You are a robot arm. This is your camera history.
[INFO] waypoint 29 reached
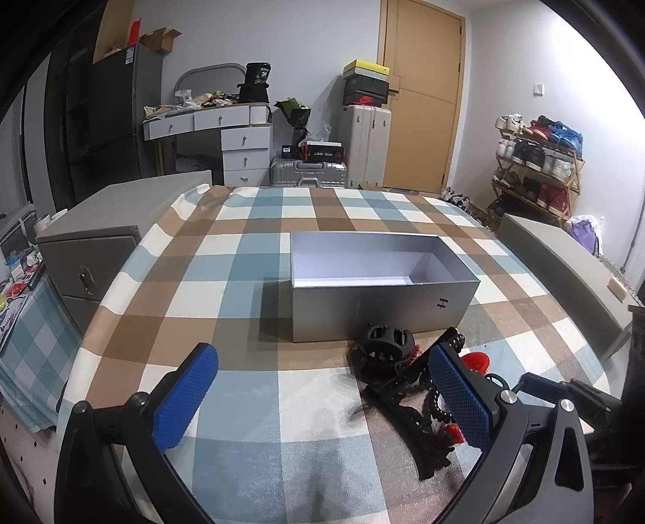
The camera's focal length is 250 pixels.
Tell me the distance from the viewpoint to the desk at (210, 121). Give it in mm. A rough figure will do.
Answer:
1288 mm
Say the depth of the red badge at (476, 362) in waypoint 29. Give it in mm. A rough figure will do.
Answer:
181 mm
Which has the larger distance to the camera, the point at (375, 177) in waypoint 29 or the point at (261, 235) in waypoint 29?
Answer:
the point at (375, 177) in waypoint 29
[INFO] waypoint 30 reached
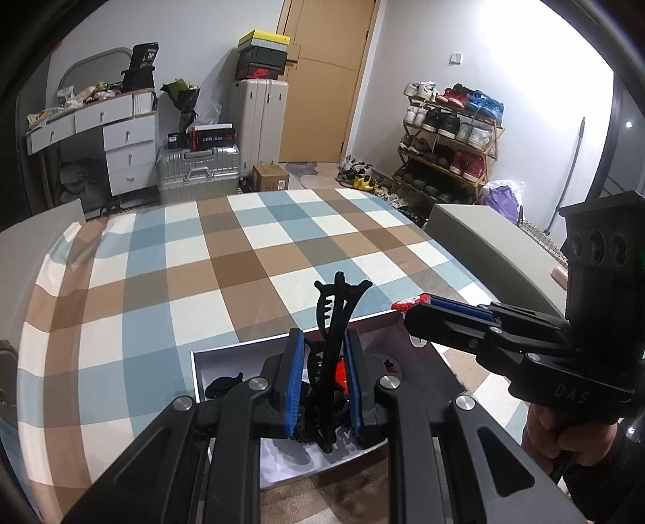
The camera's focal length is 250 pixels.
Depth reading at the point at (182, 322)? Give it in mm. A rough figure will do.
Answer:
228 mm
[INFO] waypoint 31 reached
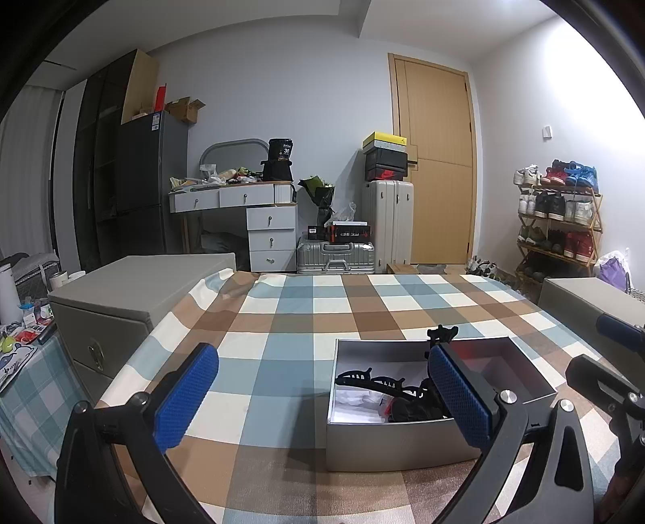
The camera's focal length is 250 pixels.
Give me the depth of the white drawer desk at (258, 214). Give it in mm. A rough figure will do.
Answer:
1616 mm
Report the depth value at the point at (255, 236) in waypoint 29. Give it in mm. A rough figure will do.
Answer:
380 mm
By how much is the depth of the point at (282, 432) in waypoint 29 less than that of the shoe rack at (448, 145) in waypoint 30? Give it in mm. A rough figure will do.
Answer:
1168 mm
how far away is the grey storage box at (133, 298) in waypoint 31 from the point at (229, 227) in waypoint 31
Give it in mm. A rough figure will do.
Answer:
1805 mm
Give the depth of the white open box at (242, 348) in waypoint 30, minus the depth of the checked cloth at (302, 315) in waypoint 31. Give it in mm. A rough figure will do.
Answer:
-237 mm
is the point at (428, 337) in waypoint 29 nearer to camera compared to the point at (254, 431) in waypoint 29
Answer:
no
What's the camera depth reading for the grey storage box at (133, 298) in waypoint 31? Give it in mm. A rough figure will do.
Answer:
322 mm
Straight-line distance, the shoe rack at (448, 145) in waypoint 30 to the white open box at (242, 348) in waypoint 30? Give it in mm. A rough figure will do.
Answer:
1709 mm
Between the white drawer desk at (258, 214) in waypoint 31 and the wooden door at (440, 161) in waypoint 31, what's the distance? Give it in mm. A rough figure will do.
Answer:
1706 mm
